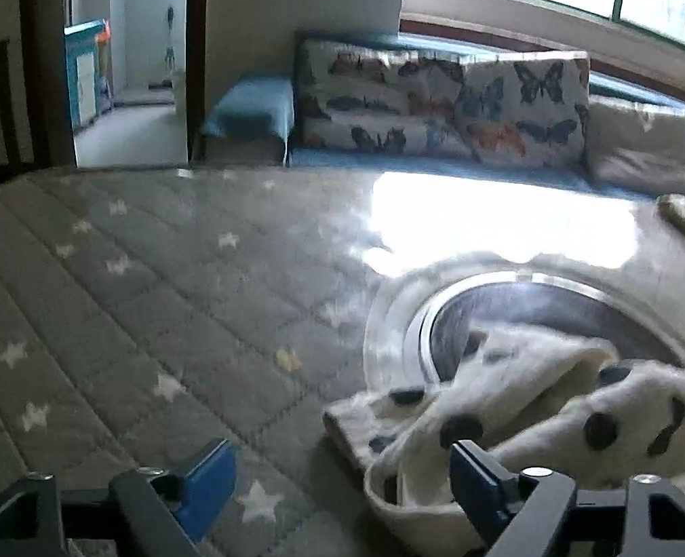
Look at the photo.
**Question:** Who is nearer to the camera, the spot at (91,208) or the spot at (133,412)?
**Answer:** The spot at (133,412).

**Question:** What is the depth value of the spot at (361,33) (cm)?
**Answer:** About 184.8 cm.

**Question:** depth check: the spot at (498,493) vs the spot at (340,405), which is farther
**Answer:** The spot at (340,405).

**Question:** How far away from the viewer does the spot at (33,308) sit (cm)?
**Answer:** About 34.2 cm.

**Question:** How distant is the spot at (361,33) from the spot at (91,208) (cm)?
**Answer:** About 166.8 cm.

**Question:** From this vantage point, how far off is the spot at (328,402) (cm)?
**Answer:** About 29.3 cm.

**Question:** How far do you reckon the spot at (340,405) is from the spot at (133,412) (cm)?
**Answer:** About 12.1 cm.

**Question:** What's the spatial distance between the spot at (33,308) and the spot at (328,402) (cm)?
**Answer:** About 24.4 cm.

